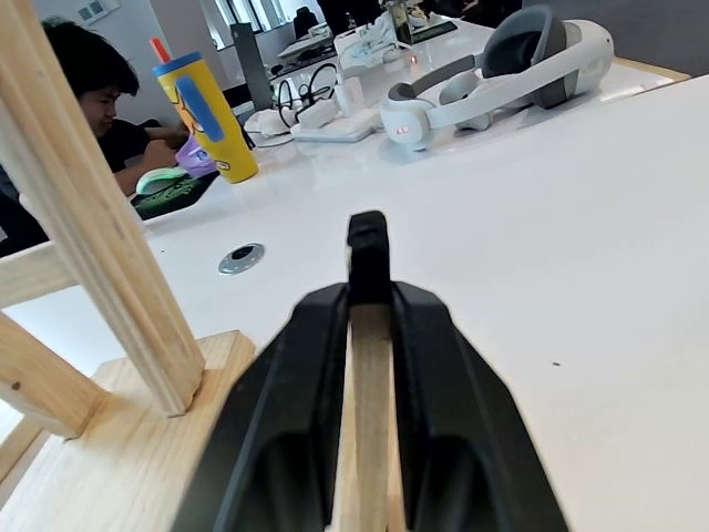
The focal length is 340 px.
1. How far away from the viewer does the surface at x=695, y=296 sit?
Around 8 in
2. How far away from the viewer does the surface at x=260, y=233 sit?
Around 17 in
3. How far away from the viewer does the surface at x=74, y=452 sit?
Around 9 in
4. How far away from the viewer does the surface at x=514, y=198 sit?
Around 13 in
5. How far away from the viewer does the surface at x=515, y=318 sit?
Around 9 in
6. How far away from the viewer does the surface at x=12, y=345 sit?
Around 8 in
